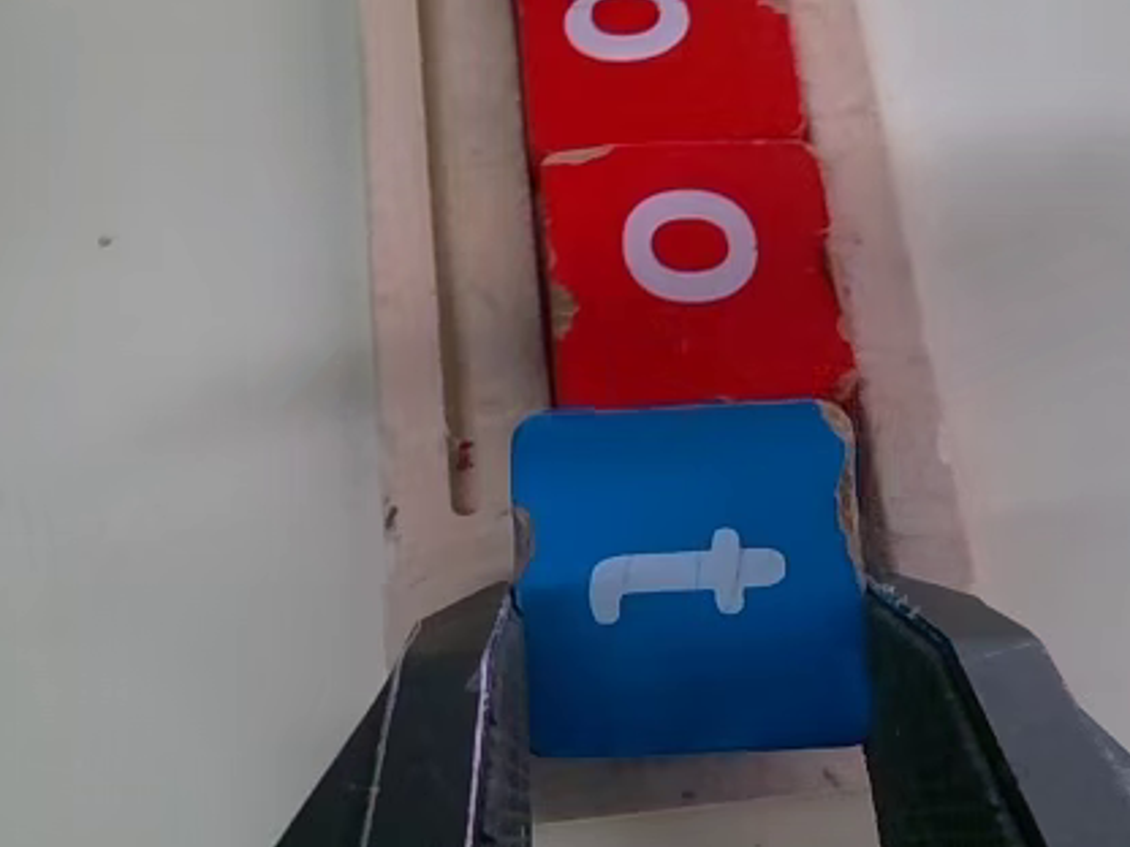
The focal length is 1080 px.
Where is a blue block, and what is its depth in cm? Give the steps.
Location: (688, 587)
Edge pixels: (681, 407), (698, 751)
Size in the image = √((698 − 681)² + (751 − 407)²) = 344 px
Physical size ≈ 3.1 cm
Distance from the camera = focal length × physical size ÷ size in the image = 1080 × 3.1 ÷ 344 = 9.7 cm
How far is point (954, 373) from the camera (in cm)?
12.3
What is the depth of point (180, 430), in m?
0.12
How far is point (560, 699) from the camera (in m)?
0.09
